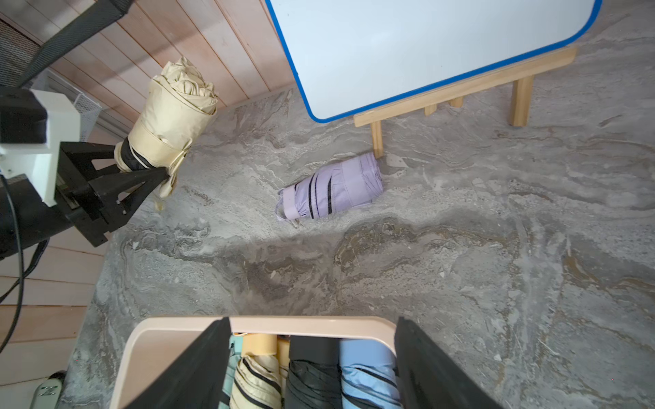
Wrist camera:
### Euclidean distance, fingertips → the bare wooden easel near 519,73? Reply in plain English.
The gap from the gripper tips to the bare wooden easel near 519,73 is around 319 millimetres.

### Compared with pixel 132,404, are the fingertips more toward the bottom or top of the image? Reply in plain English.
The fingertips are nearer the top of the image than pixel 132,404.

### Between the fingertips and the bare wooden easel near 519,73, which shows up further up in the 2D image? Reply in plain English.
The bare wooden easel near 519,73 is further up in the 2D image.

